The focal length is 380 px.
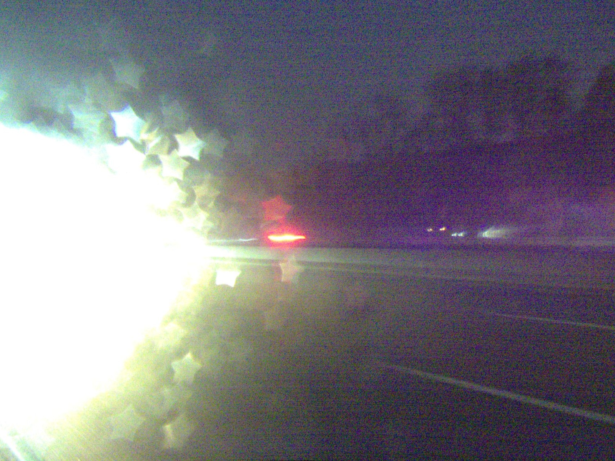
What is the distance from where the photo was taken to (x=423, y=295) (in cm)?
935

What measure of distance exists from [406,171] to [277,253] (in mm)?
31038

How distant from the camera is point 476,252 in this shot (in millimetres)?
12329

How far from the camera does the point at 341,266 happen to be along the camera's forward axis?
15.7 metres

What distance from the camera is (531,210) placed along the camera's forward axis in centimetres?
3533

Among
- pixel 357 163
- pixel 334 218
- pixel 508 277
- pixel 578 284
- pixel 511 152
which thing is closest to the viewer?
pixel 578 284

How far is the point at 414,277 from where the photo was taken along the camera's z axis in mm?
13478

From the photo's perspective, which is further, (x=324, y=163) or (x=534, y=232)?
(x=324, y=163)

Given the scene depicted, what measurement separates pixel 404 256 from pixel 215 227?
193ft

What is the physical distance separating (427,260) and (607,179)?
93.5 ft

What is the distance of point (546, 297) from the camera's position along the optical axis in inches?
346

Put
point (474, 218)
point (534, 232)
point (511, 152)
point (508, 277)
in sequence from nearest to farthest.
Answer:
point (508, 277) < point (534, 232) < point (474, 218) < point (511, 152)

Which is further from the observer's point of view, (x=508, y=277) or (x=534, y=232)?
(x=534, y=232)

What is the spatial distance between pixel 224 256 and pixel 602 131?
41.5 meters

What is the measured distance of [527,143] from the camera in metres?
39.6

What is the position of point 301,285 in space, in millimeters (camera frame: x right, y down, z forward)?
(-182, 1588, 11325)

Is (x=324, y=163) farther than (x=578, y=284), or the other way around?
(x=324, y=163)

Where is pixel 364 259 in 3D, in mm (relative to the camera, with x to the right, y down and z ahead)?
(2254, 1093, 15066)

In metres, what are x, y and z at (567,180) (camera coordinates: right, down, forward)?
(22.79, -4.25, 33.74)

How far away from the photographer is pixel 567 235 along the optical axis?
30.6m

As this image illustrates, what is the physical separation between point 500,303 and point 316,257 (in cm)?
940

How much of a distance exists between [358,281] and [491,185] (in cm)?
3003

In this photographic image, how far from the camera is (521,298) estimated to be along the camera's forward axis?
859 cm
